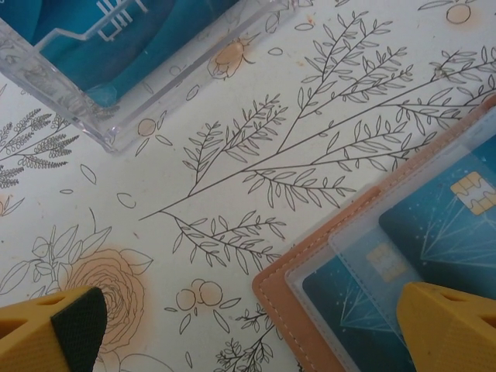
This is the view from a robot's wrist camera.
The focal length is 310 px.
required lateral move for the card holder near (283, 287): right
